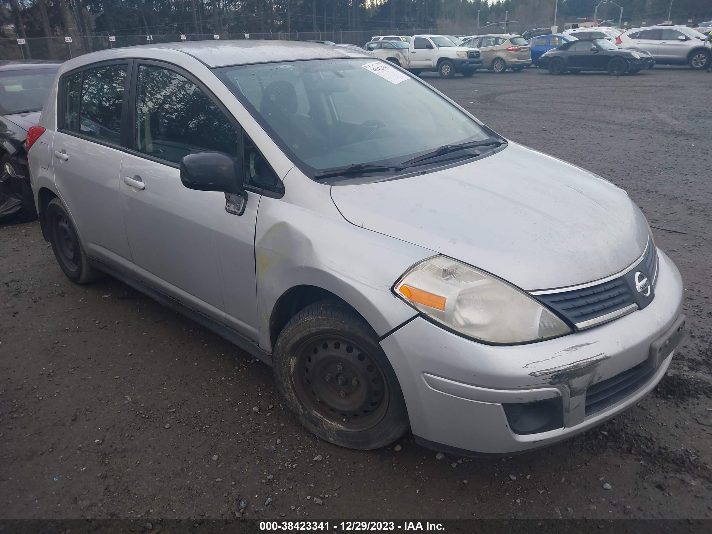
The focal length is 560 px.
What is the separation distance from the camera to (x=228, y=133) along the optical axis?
2855 mm

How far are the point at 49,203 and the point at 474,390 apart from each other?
385cm

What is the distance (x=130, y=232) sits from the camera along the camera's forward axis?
11.5 ft

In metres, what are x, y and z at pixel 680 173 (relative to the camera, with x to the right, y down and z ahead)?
(4.11, -1.18, 7.07)

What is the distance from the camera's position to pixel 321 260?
2.41 m

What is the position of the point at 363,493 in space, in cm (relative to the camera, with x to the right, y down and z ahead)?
(3, 98, 241)

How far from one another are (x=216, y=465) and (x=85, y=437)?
2.52 ft

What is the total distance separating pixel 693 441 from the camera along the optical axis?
258 cm

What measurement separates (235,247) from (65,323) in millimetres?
2011

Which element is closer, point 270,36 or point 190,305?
point 190,305

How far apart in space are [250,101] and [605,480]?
2424 mm

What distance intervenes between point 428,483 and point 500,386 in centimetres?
70

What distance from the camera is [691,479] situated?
2.37 m

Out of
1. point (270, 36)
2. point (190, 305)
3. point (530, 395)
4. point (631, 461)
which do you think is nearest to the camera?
point (530, 395)

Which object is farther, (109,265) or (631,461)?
(109,265)

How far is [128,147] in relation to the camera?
347 cm

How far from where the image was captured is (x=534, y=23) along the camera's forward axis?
259 ft

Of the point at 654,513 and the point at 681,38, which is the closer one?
the point at 654,513

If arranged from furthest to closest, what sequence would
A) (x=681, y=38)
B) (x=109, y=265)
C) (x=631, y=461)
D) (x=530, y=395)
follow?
(x=681, y=38), (x=109, y=265), (x=631, y=461), (x=530, y=395)

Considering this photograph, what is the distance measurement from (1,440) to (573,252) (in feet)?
9.62

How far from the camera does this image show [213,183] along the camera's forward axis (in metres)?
2.59

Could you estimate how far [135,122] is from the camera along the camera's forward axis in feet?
11.3

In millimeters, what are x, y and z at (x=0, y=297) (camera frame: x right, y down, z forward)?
(-2878, 245, 4523)
